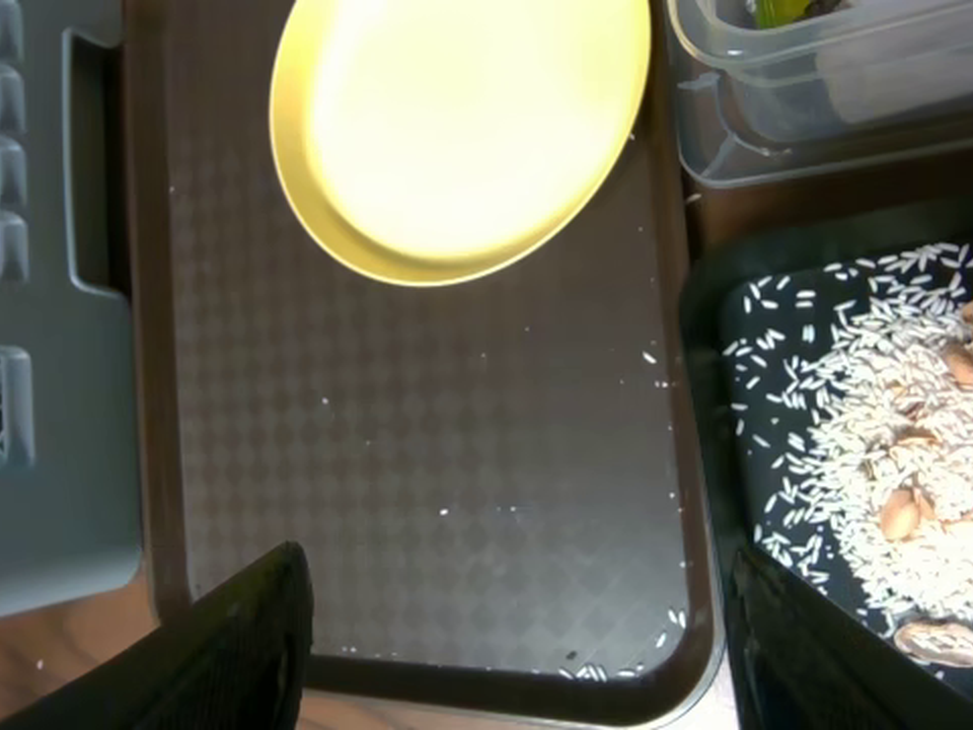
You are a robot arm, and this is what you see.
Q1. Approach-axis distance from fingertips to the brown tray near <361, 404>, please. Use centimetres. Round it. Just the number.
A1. 21

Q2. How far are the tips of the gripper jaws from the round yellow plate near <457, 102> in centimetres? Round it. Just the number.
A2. 26

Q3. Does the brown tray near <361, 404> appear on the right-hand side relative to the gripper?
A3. No.

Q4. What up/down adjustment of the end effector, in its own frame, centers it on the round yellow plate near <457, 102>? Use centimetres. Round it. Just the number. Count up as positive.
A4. 5

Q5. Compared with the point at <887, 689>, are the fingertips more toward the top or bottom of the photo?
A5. Top.

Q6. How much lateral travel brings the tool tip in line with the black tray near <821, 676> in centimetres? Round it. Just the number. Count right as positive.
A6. 3

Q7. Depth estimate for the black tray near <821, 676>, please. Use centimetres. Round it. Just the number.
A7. 7

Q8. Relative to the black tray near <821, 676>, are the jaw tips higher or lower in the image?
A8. Higher.

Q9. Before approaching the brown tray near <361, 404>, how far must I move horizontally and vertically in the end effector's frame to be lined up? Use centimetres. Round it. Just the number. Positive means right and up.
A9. [-7, -8]

